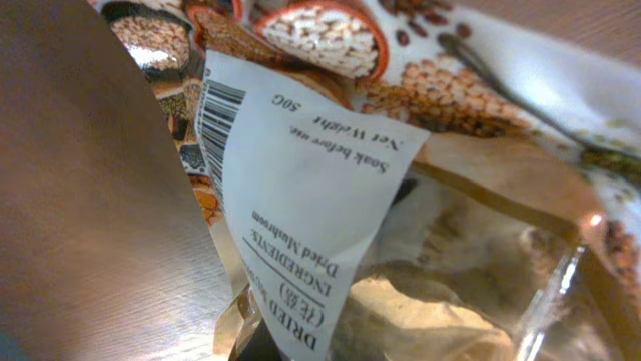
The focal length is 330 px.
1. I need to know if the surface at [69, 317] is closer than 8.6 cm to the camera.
no
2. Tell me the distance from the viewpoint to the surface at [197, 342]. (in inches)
approximately 6.9 in
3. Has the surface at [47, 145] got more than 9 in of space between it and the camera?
no
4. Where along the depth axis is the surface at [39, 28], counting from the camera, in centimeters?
approximately 12.2 cm
